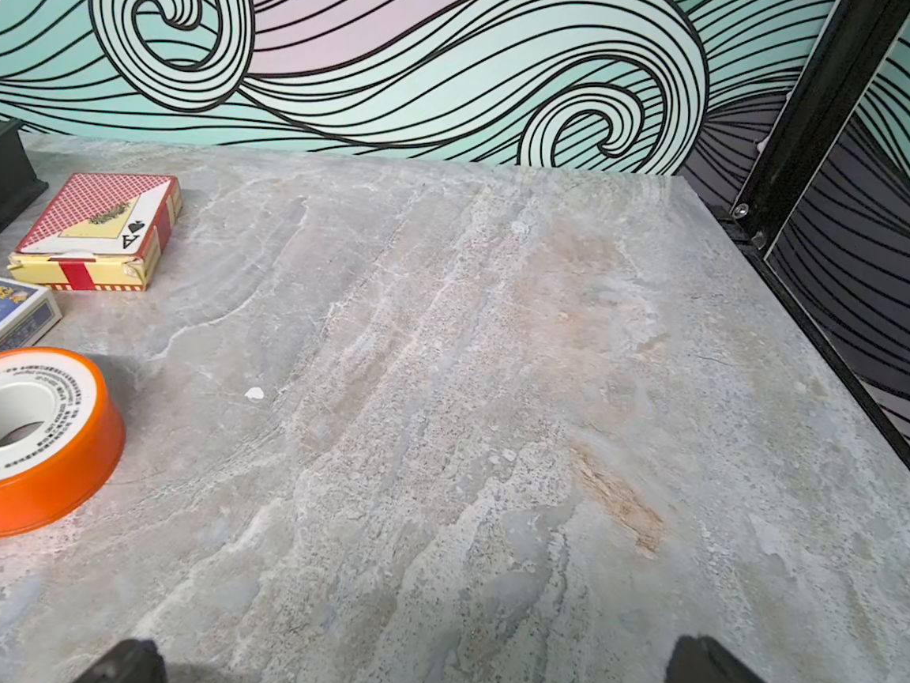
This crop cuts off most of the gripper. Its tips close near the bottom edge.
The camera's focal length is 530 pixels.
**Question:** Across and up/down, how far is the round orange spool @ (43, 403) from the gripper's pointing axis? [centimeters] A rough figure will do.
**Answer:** 15 centimeters left / 2 centimeters down

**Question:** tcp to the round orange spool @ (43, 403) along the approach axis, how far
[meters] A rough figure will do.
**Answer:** 0.12 meters

